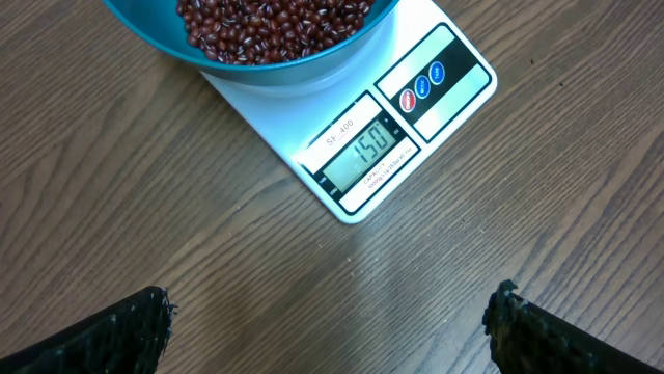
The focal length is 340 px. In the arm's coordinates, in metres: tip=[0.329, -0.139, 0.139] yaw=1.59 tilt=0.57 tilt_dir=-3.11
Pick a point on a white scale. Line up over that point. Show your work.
White scale: at (354, 125)
Where the gripper would land: (333, 258)
Offset right in the picture ≈ 0.014 m
Offset up in the picture ≈ 0.091 m
Picture right, in the arm's axes = (cos(yaw), sin(yaw)) = (cos(1.59), sin(1.59)) = (-0.019, 1.000)
Picture up, in the arm's axes = (-sin(yaw), cos(yaw)) = (-1.000, -0.019)
Move = offset right × picture right + offset up × picture up = 0.014 × (-0.019, 1.000) + 0.091 × (-1.000, -0.019) = (-0.091, 0.012) m
Goal = tip + move = (0.329, -0.139) + (-0.091, 0.012) = (0.238, -0.127) m
Distance to move = √((-0.091)² + 0.012²) = 0.092 m
Lined up already (within 0.02 m)? 0.092 ≥ 0.02, so no
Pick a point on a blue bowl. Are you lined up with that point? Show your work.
Blue bowl: at (148, 16)
Where the gripper would land: (333, 258)
Offset right in the picture ≈ -0.100 m
Offset up in the picture ≈ 0.134 m
Picture right, in the arm's axes = (cos(yaw), sin(yaw)) = (cos(1.59), sin(1.59)) = (-0.019, 1.000)
Picture up, in the arm's axes = (-sin(yaw), cos(yaw)) = (-1.000, -0.019)
Move = offset right × picture right + offset up × picture up = -0.100 × (-0.019, 1.000) + 0.134 × (-1.000, -0.019) = (-0.132, -0.103) m
Goal = tip + move = (0.329, -0.139) + (-0.132, -0.103) = (0.197, -0.242) m
Distance to move = √((-0.132)² + (-0.103)²) = 0.167 m
Lined up (within 0.02 m)? 0.167 ≥ 0.02, so no
